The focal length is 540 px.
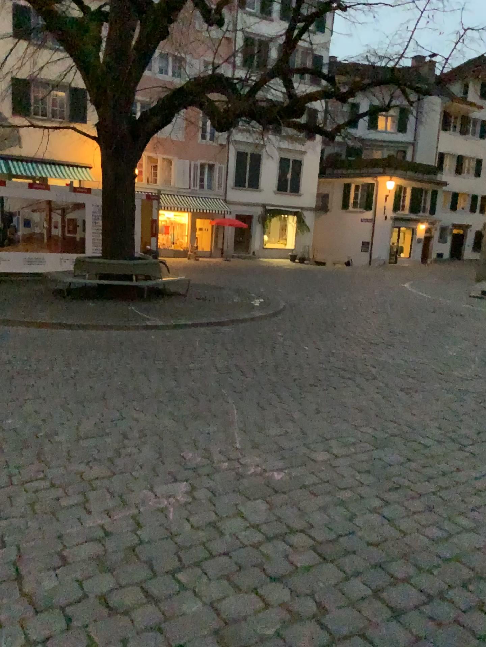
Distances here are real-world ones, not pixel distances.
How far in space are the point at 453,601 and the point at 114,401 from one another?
117 inches

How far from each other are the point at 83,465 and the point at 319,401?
219 centimetres

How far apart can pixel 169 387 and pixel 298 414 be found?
1.25 metres

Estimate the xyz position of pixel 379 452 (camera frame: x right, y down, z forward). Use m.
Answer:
(0.93, 0.92, 3.61)

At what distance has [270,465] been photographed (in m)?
3.30

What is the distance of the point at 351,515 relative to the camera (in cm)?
273

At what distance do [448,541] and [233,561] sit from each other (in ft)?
3.47

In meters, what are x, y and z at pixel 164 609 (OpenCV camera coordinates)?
(-0.28, 1.07, 1.95)

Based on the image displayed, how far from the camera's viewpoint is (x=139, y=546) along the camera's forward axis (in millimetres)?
2342

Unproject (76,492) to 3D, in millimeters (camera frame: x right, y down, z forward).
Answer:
(-874, 930, 2818)

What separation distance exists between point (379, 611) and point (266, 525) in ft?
2.29

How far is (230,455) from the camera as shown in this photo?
3434 mm

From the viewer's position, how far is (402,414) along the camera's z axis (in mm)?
4438

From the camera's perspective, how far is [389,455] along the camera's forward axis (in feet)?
11.7

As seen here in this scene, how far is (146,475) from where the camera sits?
3.08 m

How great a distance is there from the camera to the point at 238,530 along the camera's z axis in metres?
2.52

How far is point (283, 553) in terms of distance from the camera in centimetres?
235

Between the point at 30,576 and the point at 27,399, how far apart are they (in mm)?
2428
